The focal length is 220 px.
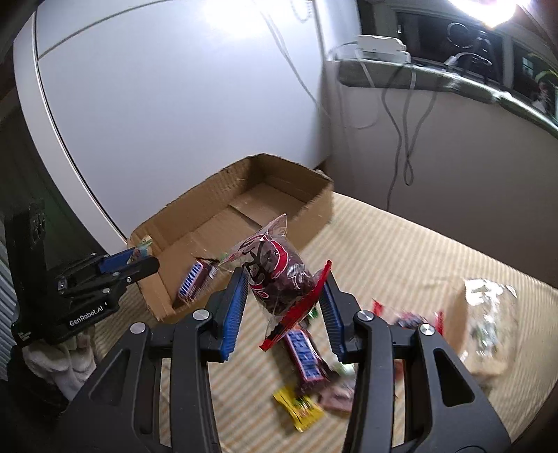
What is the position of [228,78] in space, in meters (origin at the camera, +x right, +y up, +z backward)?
(-0.094, 0.261, -0.324)

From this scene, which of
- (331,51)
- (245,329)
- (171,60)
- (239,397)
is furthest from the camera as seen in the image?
(331,51)

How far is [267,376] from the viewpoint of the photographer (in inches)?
6.50

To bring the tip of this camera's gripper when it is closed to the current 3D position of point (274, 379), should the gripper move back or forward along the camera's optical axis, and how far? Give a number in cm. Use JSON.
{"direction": "forward", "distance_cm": 3.4}

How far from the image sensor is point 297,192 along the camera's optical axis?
332mm

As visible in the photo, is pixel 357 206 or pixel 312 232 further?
pixel 357 206

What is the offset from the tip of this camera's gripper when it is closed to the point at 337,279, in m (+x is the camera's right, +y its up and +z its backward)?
(0.063, -0.031, -0.103)

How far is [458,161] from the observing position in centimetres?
38.0

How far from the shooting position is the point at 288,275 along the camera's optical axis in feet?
0.335

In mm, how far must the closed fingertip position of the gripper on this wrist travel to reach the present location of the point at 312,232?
148

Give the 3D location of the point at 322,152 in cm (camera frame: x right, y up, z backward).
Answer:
(13.3, 21.4, -65.0)

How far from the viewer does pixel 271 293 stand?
103 millimetres

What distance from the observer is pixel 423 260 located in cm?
22.2

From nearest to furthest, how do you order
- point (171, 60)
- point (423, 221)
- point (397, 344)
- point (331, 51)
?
1. point (397, 344)
2. point (171, 60)
3. point (331, 51)
4. point (423, 221)

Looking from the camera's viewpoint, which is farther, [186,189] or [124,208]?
[186,189]

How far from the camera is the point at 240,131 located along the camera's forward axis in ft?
1.315

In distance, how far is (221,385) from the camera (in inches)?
6.32

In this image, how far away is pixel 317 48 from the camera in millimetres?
441

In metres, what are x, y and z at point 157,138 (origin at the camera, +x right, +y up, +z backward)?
(-0.194, 0.130, -0.281)

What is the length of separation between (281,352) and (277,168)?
26.4 centimetres

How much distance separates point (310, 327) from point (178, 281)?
179 millimetres

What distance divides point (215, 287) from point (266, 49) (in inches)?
17.76

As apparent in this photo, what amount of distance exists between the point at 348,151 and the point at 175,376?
67.9 centimetres

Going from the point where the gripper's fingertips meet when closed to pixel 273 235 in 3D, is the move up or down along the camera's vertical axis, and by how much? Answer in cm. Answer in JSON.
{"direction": "up", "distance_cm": 2.8}

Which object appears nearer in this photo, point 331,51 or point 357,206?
point 357,206

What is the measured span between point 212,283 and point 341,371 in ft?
0.472

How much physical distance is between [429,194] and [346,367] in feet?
1.755
